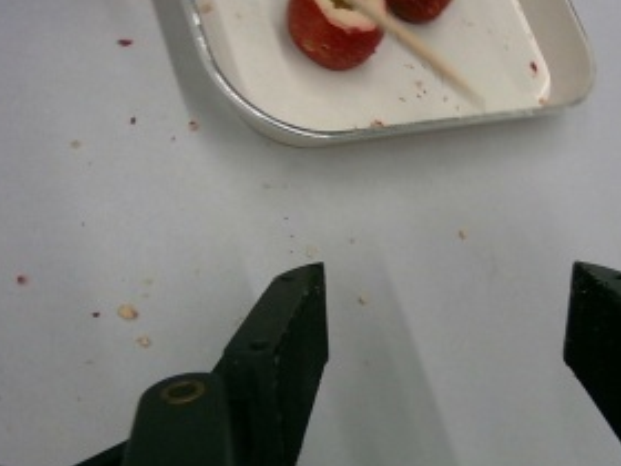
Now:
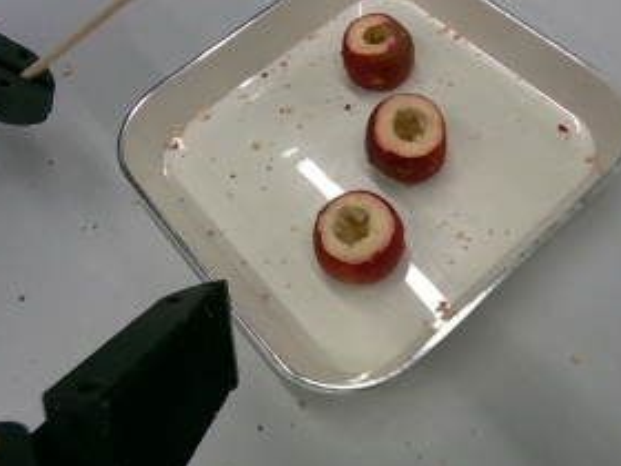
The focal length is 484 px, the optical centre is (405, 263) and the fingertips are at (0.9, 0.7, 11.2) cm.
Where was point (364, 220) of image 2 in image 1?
[353, 3]
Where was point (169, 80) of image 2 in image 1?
out of view
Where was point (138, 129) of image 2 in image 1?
out of view
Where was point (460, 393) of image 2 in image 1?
[355, 205]
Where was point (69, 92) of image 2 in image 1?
out of view
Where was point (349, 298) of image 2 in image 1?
[295, 66]
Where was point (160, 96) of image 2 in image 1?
out of view
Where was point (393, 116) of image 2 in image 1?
out of view
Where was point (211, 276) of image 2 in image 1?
out of view
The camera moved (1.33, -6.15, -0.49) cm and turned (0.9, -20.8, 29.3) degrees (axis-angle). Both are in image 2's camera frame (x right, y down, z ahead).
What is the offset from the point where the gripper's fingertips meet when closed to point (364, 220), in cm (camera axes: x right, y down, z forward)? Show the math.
Match in image 1: (353, 3)
Lens distortion: small
Corrected for the turn = (353, 3) rotated by (-0.9, 20.8, -29.3) degrees = (405, 31)
Disparity in y = 31 − 220 = -189 px
Pixels from centre = 31 − 263 = -232 px
Depth = (focal length × move down − pixels from centre × move ahead) ÷ disparity = (484 × (-6.15) − (-232) × (-0.49)) ÷ (-189) = (-2976.6 − 113.68) ÷ (-189) = -3090.28 ÷ (-189) = 16.4 cm
Right of the camera = (x − centre x) × depth ÷ focal length = (364 − 405) × 16.4 ÷ 484 = -1.4 cm
Down from the camera = (y − centre y) × depth ÷ focal length = (220 − 263) × 16.4 ÷ 484 = -1.5 cm
Offset = (right, down, depth) − fingertips = (-1.4, -1.5, 16.4) − (0.9, 0.7, 11.2) = (-2.3, -2.2, 5.2) cm
Between the fingers? no
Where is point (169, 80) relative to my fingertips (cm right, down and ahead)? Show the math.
Match in image 1: out of view, so can't triangulate
Estimated depth ≈ 19.0 cm
Right of the camera = (x − centre x) × depth ÷ focal length = (169 − 405) × 19.0 ÷ 484 = -9.3 cm
Down from the camera = (y − centre y) × depth ÷ focal length = (80 − 263) × 19.0 ÷ 484 = -7.2 cm
Offset = (right, down, depth) − fingertips = (-9.3, -7.2, 19.0) − (0.9, 0.7, 11.2) = (-10.2, -7.9, 7.8) cm
Between the fingers? no
